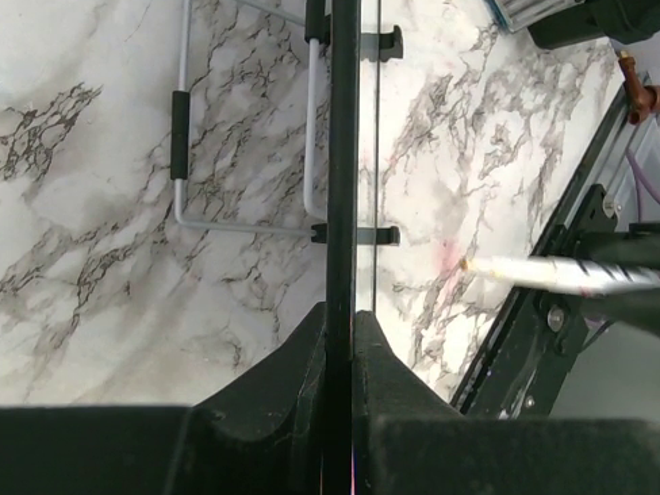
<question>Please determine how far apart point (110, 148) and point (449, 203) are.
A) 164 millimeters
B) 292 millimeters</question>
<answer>B</answer>
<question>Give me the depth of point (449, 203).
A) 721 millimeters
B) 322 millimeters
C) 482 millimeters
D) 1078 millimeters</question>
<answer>C</answer>
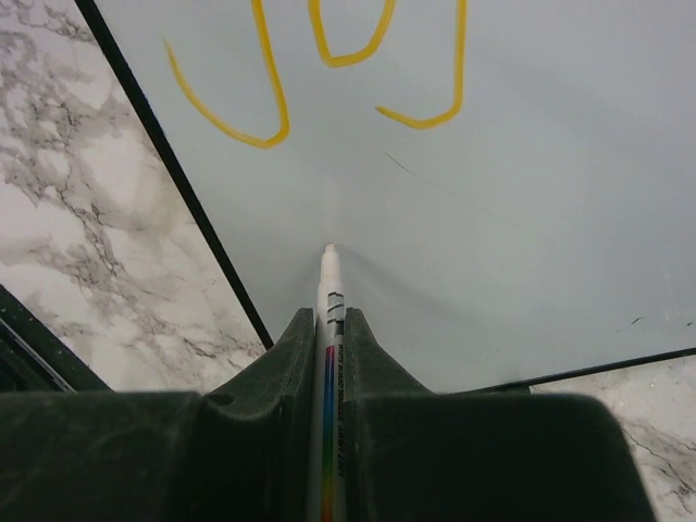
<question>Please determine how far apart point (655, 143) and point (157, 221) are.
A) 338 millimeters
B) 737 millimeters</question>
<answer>A</answer>
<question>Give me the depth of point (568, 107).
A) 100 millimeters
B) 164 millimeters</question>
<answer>B</answer>
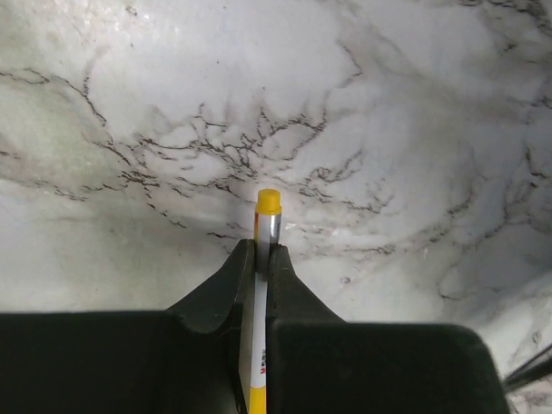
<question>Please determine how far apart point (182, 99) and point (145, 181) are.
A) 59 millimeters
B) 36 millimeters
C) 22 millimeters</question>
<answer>B</answer>
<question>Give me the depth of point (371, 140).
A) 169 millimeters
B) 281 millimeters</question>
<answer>A</answer>
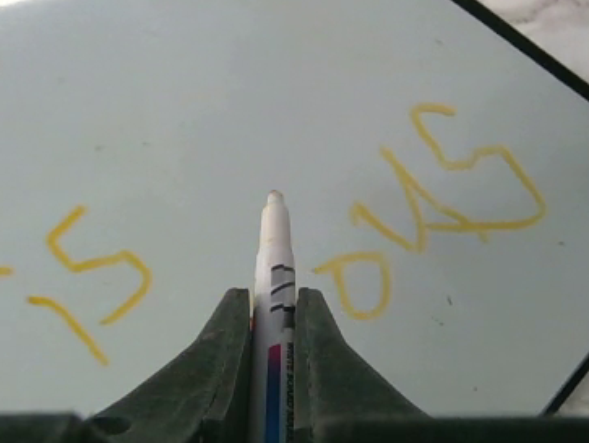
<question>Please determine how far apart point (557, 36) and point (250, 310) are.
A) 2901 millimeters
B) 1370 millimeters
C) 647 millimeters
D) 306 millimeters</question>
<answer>D</answer>
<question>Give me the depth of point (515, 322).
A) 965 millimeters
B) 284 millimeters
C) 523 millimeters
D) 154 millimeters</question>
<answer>B</answer>
